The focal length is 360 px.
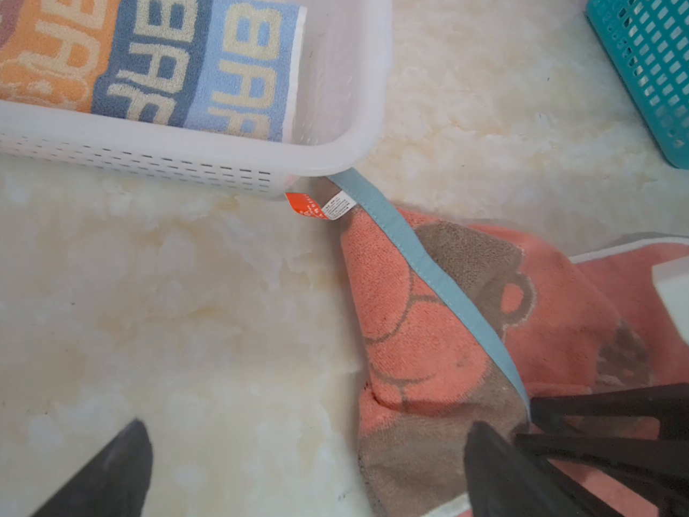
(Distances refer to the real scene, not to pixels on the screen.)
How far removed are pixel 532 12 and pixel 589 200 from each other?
8.04 inches

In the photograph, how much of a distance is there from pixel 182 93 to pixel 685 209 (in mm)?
423

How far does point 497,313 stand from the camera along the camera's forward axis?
0.855 feet

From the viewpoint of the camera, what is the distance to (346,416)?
22.9 centimetres

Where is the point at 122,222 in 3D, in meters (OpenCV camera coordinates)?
(-0.149, -0.023, 0.226)

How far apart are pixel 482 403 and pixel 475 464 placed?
0.454ft

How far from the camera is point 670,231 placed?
336mm

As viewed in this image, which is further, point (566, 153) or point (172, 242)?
point (566, 153)

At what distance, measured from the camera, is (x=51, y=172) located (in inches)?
8.79

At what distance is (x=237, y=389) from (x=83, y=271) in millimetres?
119

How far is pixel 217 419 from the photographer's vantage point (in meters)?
0.210

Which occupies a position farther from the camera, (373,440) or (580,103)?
(580,103)

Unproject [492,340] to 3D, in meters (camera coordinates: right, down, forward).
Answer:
(0.085, 0.044, 0.227)

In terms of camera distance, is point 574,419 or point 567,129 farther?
point 567,129

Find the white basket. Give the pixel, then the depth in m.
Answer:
(136, 137), 0.138 m

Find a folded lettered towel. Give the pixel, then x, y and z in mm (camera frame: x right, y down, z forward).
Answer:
[81, 41], at (-177, -136, 217)

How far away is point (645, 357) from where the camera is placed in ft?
0.939

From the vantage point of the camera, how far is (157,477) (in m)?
0.195

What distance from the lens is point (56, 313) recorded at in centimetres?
20.2
